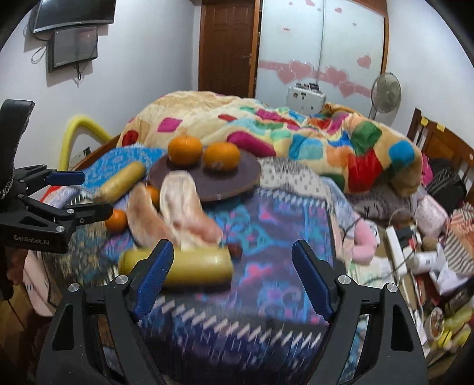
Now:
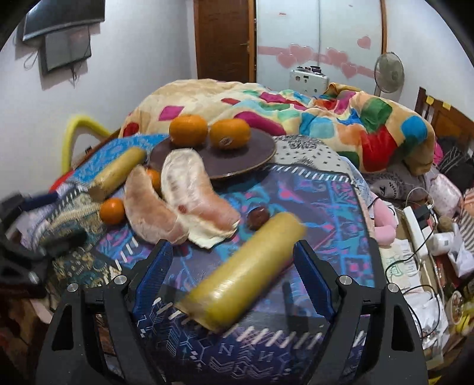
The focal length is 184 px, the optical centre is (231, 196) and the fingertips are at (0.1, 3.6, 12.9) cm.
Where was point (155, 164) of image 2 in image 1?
[155, 181]
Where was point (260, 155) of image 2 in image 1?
[246, 180]
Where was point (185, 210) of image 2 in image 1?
[179, 226]
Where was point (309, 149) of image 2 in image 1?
[292, 174]
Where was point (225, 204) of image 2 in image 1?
[212, 223]
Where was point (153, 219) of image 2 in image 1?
[152, 231]
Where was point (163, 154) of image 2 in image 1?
[161, 174]
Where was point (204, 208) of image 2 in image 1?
[194, 225]
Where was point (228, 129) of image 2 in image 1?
[220, 153]
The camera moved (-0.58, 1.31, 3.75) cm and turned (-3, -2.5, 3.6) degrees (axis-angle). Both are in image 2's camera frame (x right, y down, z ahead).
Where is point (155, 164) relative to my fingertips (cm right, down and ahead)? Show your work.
Match in image 1: (155, 181)
Lens distortion: too large to triangulate
Depth ≈ 23.9 cm
Right of the camera ≈ -10.6 cm
Down from the camera ≈ -4.5 cm
Offset = (right, down, depth) - fingertips = (-10.6, -4.5, 23.9) - (0.1, 3.6, 12.9) = (-10.7, -8.1, 11.0) cm
If I closed now, would that point be between the fingertips? no
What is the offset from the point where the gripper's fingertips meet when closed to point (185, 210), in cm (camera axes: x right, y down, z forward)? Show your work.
Match in image 1: (179, 226)
Lens distortion: small
Corrected for the turn = (179, 226) rotated by (3, 2.5, -3.6) degrees = (190, 219)
Disparity in y = 219 - 210 = 9 px, too small to triangulate
Depth ≈ 15.9 cm
Right of the camera = (x - centre x) · depth / focal length = (185 - 231) · 15.9 / 184 = -4.0 cm
Down from the camera = (y - centre y) · depth / focal length = (210 - 196) · 15.9 / 184 = 1.2 cm
Offset = (right, down, depth) - fingertips = (-4.0, 1.2, 15.9) - (0.1, 3.6, 12.9) = (-4.1, -2.4, 3.0) cm
If I closed now, would that point be between the fingertips? no
